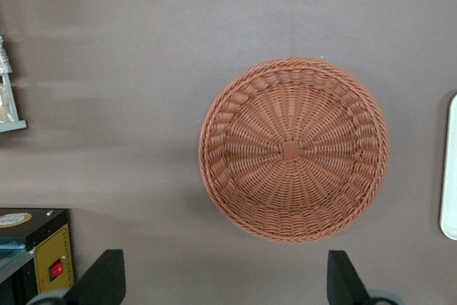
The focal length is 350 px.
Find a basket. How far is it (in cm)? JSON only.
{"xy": [294, 148], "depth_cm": 57.3}
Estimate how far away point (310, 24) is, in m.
0.549
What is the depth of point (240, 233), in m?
0.618
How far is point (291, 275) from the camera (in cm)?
63.1
